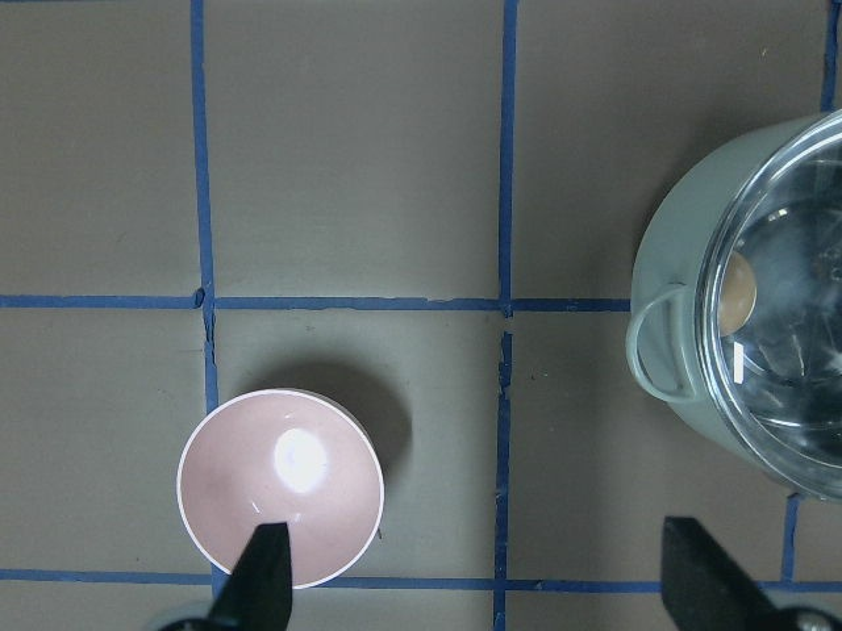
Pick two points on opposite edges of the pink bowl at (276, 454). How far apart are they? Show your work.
Physical span ≈ 14.9 cm
Opposite edges: (181, 462), (382, 507)
Apparent span = √((382 − 181)² + (507 − 462)²) = 206 px
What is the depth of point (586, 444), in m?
0.499
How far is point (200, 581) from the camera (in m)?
0.521
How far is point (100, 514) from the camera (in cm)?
51.6
